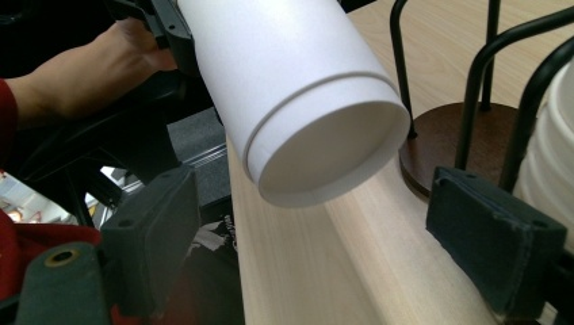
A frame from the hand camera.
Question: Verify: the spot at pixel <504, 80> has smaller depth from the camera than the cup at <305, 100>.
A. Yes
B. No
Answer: B

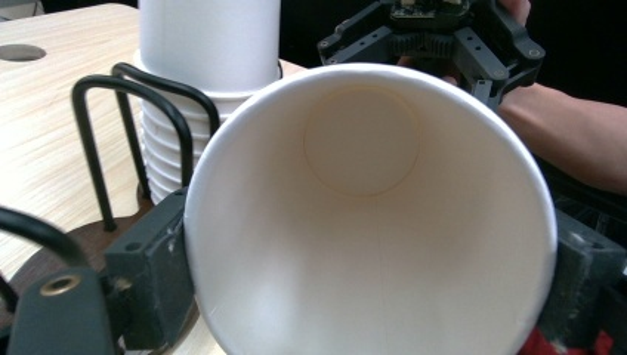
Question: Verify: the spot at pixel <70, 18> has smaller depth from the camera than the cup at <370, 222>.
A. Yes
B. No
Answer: B

